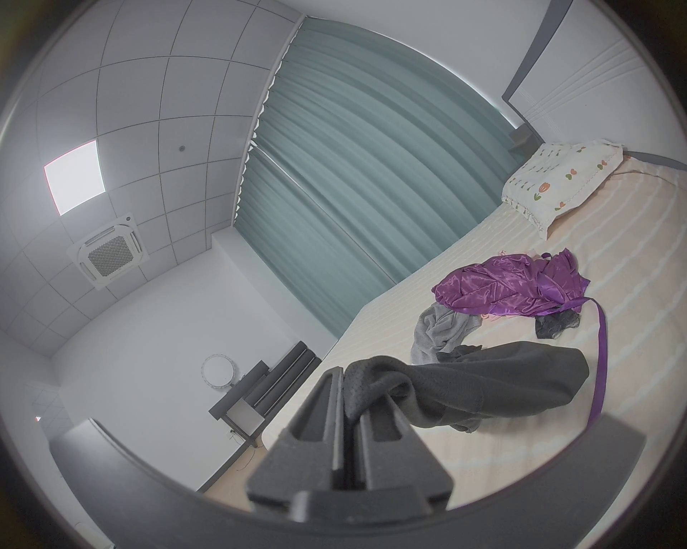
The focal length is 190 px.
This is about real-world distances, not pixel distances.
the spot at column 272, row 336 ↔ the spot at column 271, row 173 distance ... 2.43 meters
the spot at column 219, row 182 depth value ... 2.14 meters
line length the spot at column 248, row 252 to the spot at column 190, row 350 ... 1.84 meters
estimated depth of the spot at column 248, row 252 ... 3.02 meters
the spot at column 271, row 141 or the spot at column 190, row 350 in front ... The spot at column 271, row 141
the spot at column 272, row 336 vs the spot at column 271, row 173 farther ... The spot at column 272, row 336
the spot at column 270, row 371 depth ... 2.50 meters
